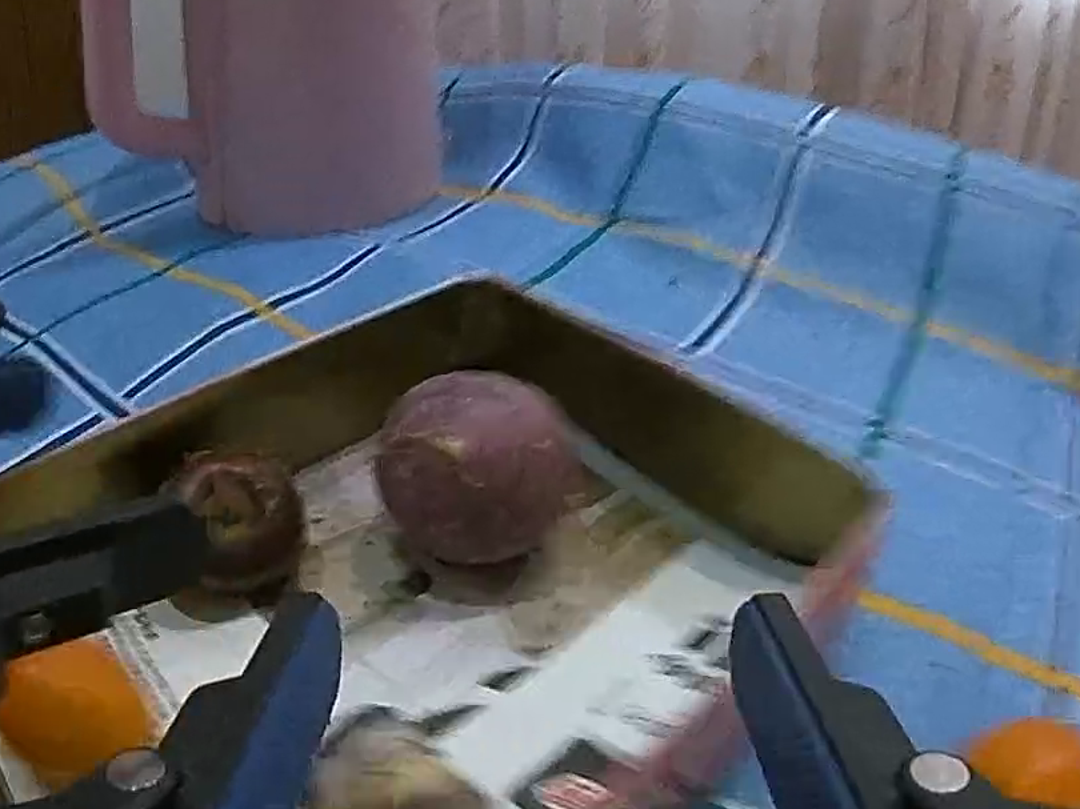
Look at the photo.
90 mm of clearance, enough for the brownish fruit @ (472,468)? Yes
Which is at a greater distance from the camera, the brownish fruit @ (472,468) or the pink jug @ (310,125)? pink jug
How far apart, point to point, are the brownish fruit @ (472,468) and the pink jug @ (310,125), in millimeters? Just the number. 256
